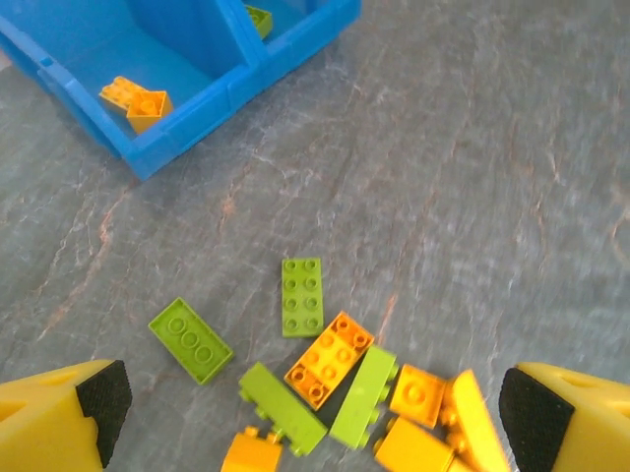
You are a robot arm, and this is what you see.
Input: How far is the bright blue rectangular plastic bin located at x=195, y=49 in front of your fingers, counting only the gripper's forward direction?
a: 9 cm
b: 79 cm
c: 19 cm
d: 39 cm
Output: d
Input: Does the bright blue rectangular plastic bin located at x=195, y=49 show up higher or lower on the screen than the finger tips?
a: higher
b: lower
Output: a
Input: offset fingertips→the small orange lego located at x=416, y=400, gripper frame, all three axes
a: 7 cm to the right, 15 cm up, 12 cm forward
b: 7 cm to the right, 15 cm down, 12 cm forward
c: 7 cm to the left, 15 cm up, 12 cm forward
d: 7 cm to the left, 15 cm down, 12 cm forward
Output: b
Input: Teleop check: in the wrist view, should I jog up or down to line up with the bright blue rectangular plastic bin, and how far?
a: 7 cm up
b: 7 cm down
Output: a
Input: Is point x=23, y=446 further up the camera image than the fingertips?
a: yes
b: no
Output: b
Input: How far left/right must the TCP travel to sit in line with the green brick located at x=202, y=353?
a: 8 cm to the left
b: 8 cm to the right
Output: a
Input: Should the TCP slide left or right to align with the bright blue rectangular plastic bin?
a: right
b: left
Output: b
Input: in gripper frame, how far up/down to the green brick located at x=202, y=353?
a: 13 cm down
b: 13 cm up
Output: a
